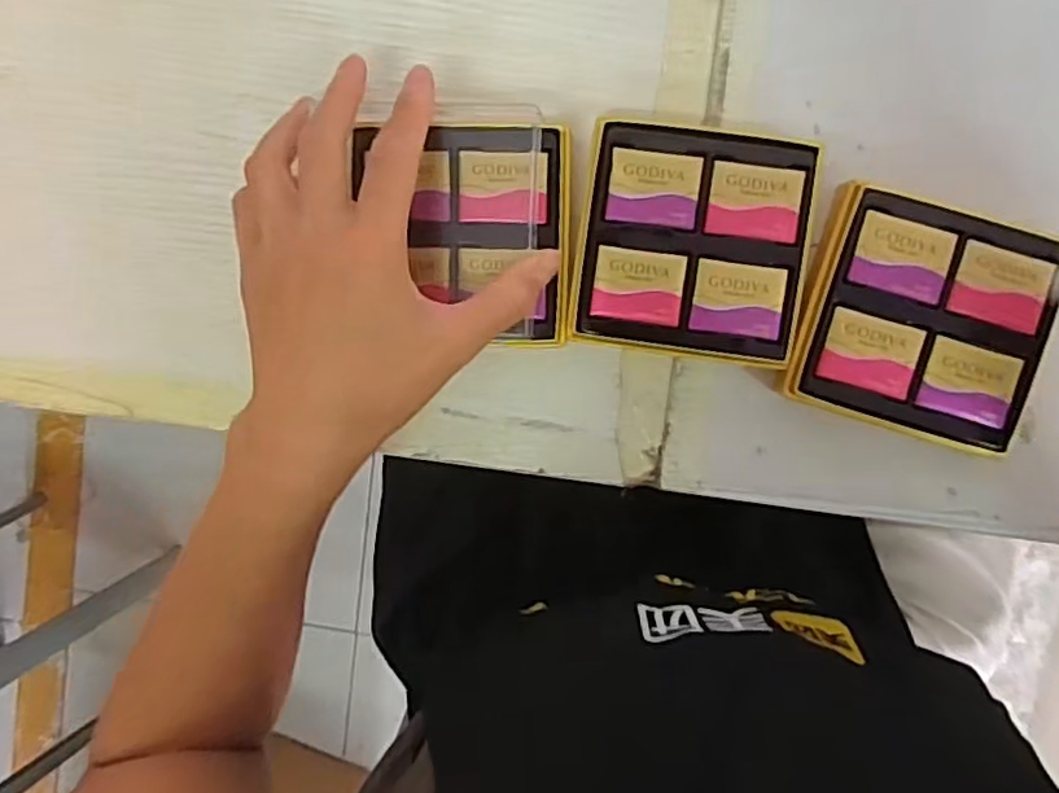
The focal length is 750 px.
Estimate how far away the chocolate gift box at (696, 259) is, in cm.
33.7
